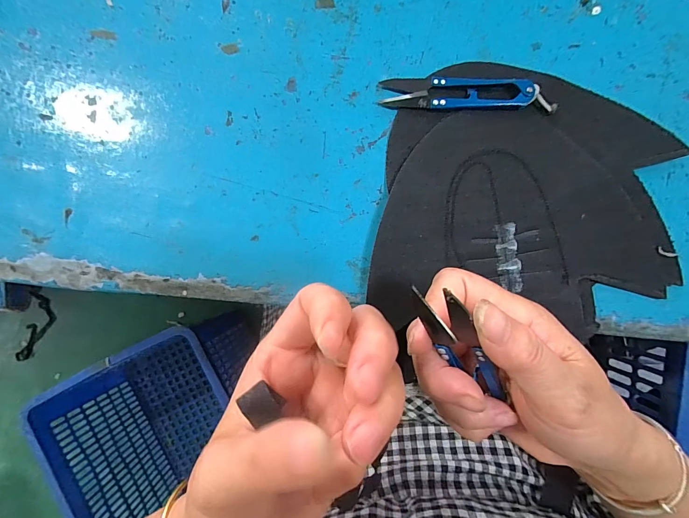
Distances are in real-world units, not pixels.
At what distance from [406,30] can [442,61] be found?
0.036 metres

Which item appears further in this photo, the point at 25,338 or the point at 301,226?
the point at 25,338

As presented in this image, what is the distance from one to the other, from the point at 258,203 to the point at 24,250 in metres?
0.184

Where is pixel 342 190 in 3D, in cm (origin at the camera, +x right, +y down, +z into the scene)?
(-0.1, -5.1, 25.4)

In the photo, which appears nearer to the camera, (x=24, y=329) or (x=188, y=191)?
(x=188, y=191)

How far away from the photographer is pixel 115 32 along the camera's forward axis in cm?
26.1

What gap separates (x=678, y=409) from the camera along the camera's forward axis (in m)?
0.357

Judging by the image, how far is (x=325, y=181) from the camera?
0.833ft

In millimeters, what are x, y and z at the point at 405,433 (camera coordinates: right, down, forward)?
(48, 138, 269)

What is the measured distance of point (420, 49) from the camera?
0.252 meters

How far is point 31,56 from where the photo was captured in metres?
0.261

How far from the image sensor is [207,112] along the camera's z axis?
0.257 m

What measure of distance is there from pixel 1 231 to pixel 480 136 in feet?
1.204

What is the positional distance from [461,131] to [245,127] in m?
0.159

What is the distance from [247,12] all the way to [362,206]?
17.1 centimetres

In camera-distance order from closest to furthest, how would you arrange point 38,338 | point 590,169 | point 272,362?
point 272,362 < point 590,169 < point 38,338

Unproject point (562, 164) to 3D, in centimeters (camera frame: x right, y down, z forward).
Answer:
(15.3, -6.6, 23.8)

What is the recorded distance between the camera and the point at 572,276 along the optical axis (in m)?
0.240

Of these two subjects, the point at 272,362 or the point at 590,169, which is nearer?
the point at 272,362

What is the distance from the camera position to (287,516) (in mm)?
151

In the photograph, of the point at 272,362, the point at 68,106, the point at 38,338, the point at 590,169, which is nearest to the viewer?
the point at 272,362

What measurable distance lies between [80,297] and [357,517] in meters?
1.168

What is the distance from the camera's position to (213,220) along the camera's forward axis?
0.258 meters
